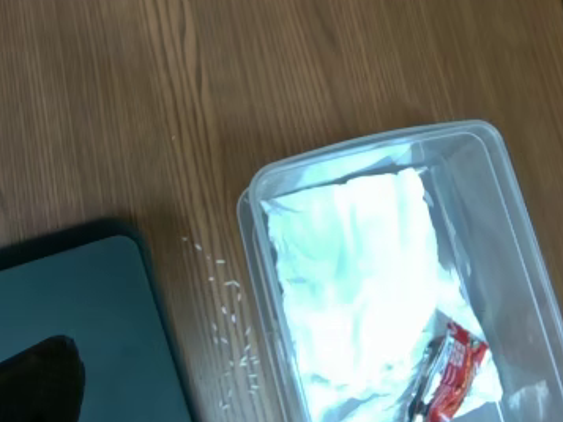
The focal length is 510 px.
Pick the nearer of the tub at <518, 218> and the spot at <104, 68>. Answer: The tub at <518, 218>
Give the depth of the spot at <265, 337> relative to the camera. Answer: 0.411 meters
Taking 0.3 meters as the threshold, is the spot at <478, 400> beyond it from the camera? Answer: Yep
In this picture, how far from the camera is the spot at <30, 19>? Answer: 0.420 meters
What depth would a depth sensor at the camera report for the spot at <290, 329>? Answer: 0.401 meters
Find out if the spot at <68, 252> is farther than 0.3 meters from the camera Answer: Yep
